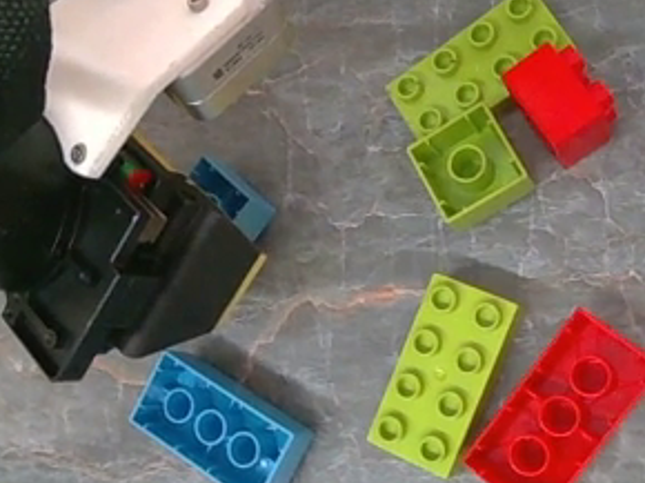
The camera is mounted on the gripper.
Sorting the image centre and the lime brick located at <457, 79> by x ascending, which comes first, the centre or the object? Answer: The centre
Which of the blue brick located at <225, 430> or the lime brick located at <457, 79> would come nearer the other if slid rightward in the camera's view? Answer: The blue brick
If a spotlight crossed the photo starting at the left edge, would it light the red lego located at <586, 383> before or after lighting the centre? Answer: After
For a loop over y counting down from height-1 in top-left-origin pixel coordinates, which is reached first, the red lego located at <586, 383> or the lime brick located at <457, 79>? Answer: The red lego
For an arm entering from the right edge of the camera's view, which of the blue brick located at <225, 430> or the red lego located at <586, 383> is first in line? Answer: The red lego
